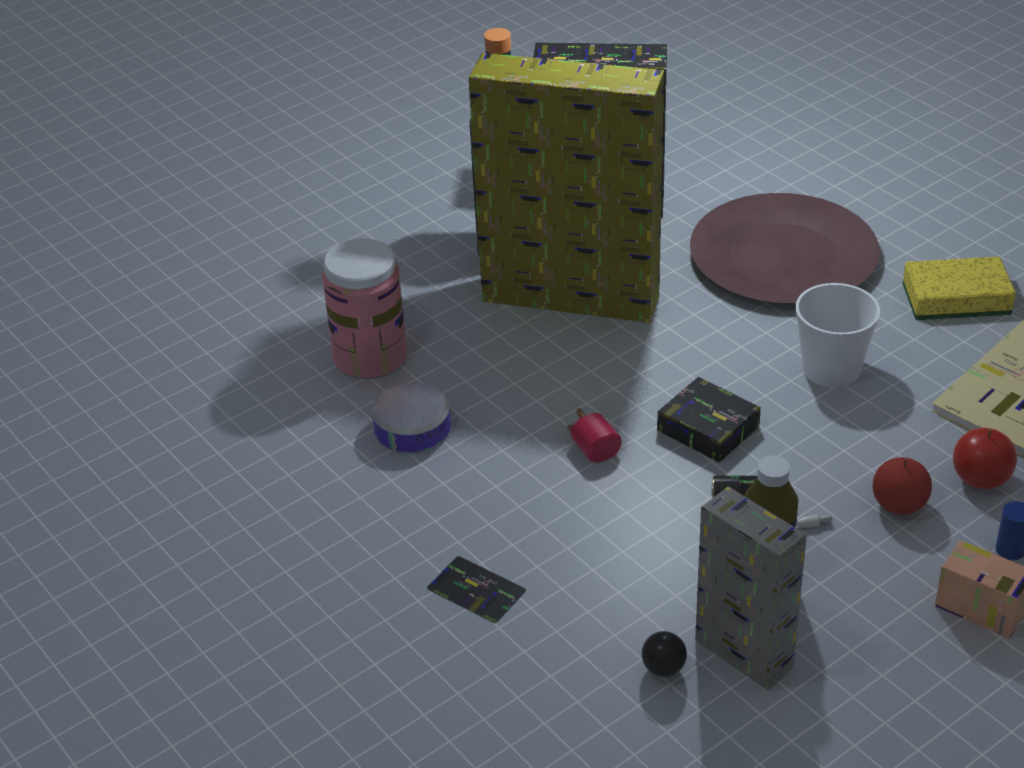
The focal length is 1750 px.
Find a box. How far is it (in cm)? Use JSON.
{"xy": [982, 589], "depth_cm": 165.0}
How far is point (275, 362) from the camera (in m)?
2.03
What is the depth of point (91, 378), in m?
2.02
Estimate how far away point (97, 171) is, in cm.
235.3
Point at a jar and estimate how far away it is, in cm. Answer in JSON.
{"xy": [364, 307], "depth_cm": 192.7}
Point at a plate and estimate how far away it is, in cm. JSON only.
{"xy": [783, 246], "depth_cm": 215.6}
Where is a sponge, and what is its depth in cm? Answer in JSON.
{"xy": [958, 288], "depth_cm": 203.2}
